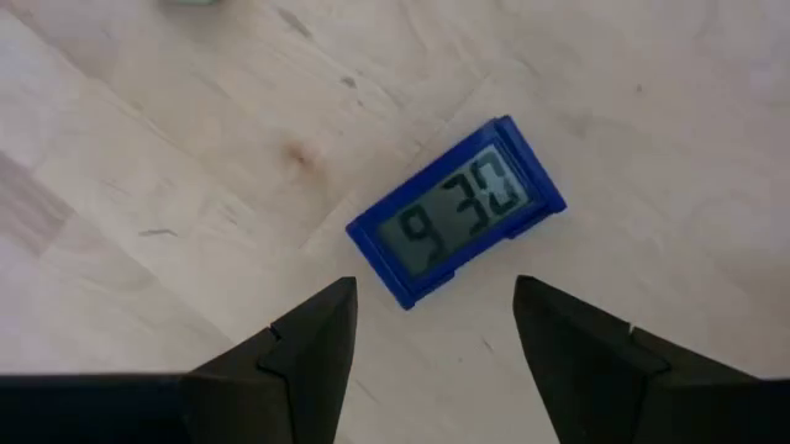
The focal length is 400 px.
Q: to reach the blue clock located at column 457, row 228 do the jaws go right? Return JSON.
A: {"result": true}
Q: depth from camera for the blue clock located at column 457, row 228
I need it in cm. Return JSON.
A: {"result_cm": 14.1}
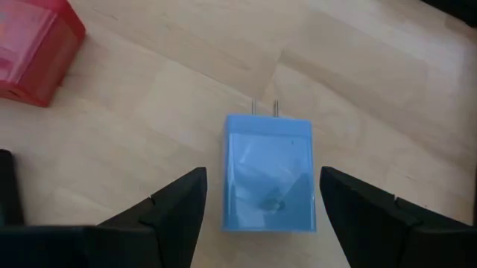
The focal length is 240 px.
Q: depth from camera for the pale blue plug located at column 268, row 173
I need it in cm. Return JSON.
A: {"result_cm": 11.6}
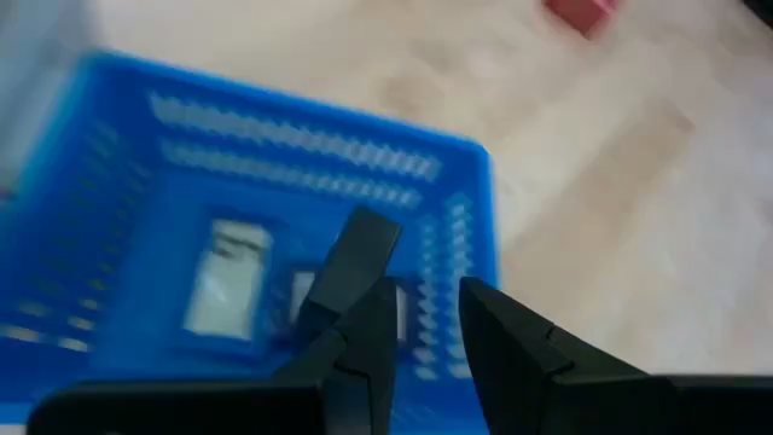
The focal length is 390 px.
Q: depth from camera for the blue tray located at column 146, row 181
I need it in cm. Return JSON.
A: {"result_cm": 16.9}
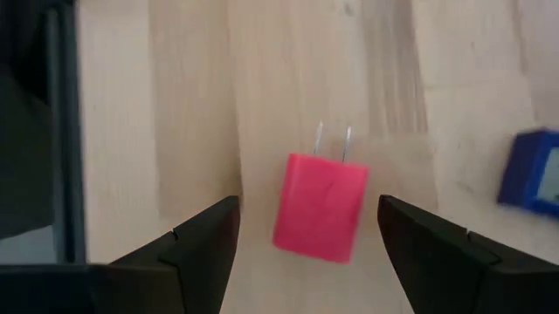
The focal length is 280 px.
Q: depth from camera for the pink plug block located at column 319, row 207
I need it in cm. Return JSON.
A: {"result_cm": 10.6}
